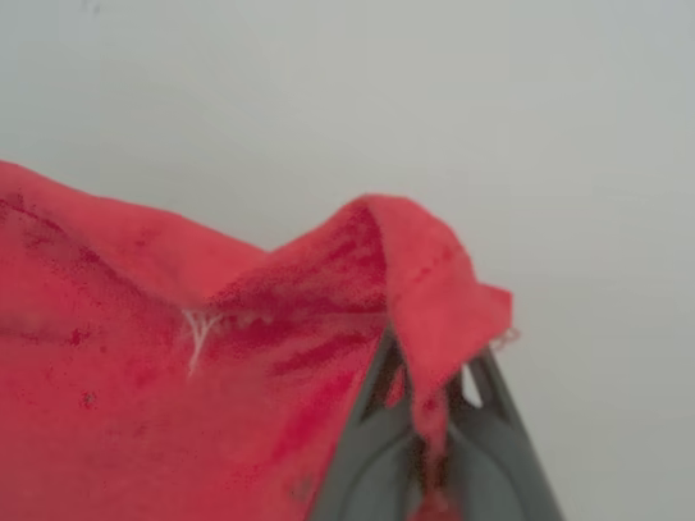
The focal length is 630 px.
Along the camera's viewing axis, point (652, 374) is 37.7 cm out.
The real-world distance between point (627, 455) and point (379, 154) is approximately 26.7 cm.
Point (251, 211) appears at a camera distance of 48.0 cm.
Along the camera's viewing axis, point (209, 200) is 49.7 cm out.
The direct distance between point (652, 374) and point (539, 405) works out to 8.3 cm.
